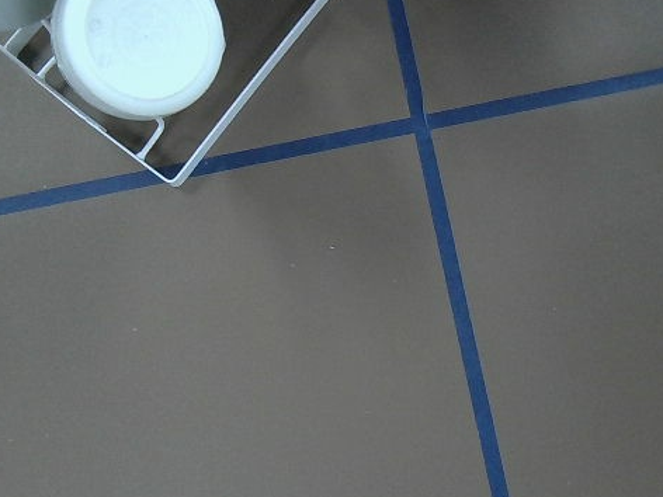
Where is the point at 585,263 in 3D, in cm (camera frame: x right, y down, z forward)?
(15.2, 0.9, 39.4)

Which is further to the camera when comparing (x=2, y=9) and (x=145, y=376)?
(x=145, y=376)

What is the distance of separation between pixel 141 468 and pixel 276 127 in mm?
219

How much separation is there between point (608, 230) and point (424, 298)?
0.118 metres

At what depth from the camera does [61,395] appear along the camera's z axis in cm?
38.5

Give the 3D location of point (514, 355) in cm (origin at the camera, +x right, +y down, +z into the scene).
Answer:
(10.9, 6.4, 39.0)

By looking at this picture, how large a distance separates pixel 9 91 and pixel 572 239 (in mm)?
354

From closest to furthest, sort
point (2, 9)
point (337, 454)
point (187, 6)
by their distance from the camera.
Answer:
point (187, 6) → point (2, 9) → point (337, 454)

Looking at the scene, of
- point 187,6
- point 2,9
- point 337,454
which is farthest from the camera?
point 337,454

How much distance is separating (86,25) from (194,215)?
0.571 feet

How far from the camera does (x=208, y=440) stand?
0.384 m

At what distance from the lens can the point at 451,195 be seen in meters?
0.397

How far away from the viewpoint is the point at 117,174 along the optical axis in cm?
39.6

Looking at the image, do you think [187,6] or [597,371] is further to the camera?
[597,371]

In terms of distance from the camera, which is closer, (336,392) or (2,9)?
(2,9)

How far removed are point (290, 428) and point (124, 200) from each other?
17.0cm

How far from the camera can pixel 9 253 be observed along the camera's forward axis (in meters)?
0.391

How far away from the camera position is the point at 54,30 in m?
0.236

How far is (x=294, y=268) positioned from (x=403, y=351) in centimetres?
8.2

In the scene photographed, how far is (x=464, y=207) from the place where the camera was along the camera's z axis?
39.6cm

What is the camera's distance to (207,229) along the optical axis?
39.4cm

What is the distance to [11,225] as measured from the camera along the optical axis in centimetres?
39.3

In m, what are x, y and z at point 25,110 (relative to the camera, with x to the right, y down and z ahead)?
(-0.187, -0.085, 0.398)
